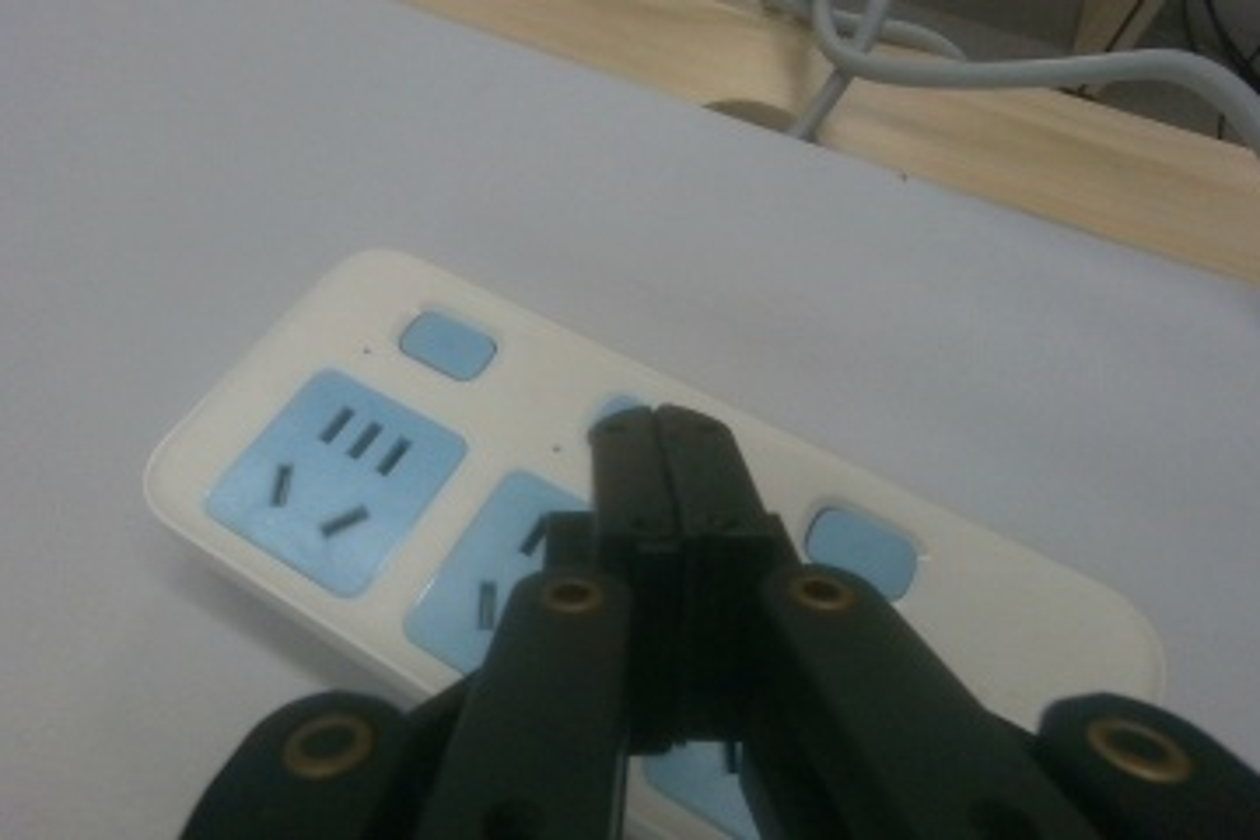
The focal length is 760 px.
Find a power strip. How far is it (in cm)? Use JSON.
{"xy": [362, 470], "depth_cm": 13.3}
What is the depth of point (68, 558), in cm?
15.4
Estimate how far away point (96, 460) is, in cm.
16.5
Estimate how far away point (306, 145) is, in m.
0.219
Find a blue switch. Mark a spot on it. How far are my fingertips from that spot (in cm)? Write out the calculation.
Where the fingertips would meet: at (647, 464), depth ~ 11.2 cm
Blue switch: at (442, 341), depth ~ 14.8 cm
Forward = object depth - fingertip depth = 14.8 - 11.2 = 3.6 cm
Right of the fingertips ~ -3.7 cm
Down from the fingertips ~ -2.2 cm
Total distance = sqrt(forward**2 + right**2 + down**2) = sqrt(3.6**2 + (-3.7)**2 + (-2.2)**2) = 5.6 cm
